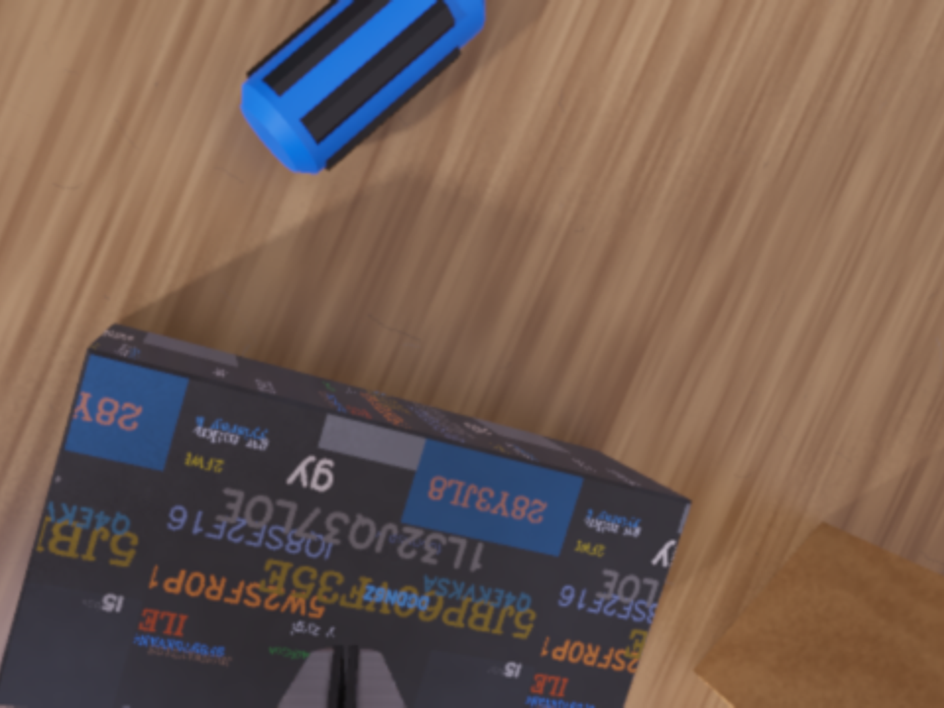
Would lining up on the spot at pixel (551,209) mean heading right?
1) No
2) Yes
2) Yes
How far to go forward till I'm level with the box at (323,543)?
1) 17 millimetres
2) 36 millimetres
1) 17 millimetres
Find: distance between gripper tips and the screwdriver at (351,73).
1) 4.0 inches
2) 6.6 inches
1) 4.0 inches
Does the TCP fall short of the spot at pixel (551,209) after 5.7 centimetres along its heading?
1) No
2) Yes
2) Yes
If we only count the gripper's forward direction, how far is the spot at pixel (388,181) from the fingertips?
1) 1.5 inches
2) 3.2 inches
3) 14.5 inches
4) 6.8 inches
2) 3.2 inches
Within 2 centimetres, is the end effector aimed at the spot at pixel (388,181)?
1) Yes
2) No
2) No
